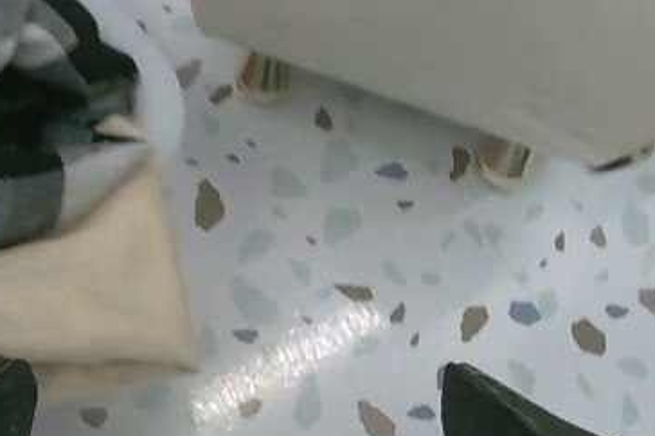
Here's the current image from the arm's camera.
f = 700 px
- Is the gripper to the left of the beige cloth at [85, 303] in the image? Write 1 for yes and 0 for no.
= 0
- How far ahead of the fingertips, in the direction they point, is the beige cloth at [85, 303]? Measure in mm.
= 28
